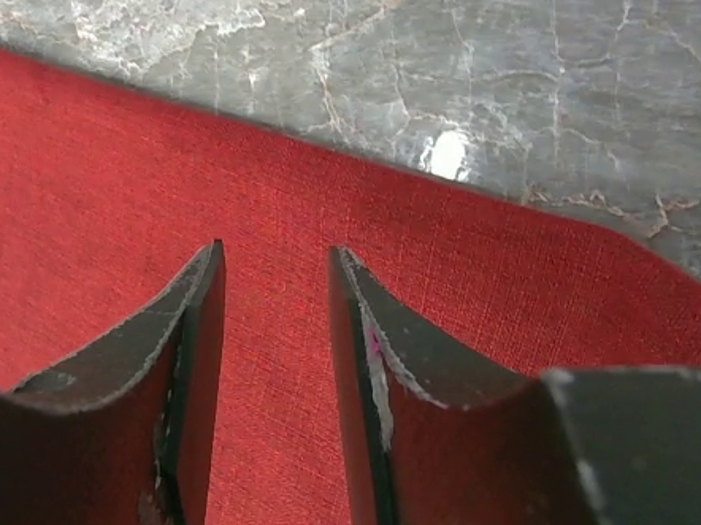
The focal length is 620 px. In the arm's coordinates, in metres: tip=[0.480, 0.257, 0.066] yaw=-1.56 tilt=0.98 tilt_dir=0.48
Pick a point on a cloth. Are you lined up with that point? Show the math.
Cloth: pixel (7, 199)
Spot straight below the gripper: (360, 241)
Offset right in the picture ≈ -0.182 m
Offset up in the picture ≈ 0.007 m
Picture right, in the arm's axes = (cos(yaw), sin(yaw)) = (cos(-1.56), sin(-1.56)) = (0.011, -1.000)
Picture up, in the arm's axes = (-sin(yaw), cos(yaw)) = (1.000, 0.011)
Move = offset right · picture right + offset up · picture up = -0.182 · (0.011, -1.000) + 0.007 · (1.000, 0.011) = (0.005, 0.182) m
New position = tip + move = (0.480, 0.257) + (0.005, 0.182) = (0.485, 0.439) m
Length of the move = √(0.005² + 0.182²) = 0.182 m
Lined up (within 0.02 m)? 0.182 ≥ 0.02, so no
